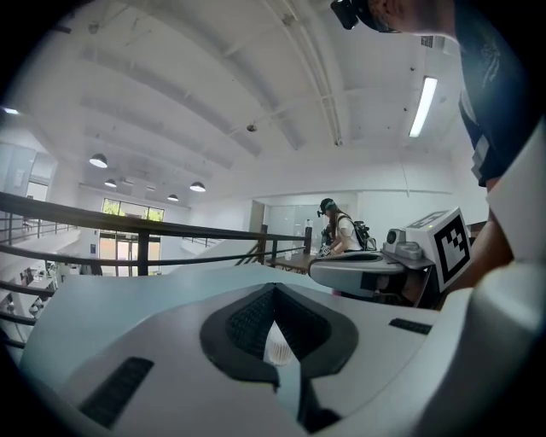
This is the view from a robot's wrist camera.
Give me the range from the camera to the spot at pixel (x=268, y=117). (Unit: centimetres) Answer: 225.2 centimetres
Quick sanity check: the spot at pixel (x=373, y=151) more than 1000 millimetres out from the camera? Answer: yes
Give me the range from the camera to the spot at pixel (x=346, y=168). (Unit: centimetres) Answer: 267.3 centimetres
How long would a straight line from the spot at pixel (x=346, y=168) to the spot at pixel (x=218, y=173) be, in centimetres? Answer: 478.0 centimetres
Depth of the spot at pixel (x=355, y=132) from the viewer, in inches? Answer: 95.2 inches
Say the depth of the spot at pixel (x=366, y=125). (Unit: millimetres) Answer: 2101 millimetres
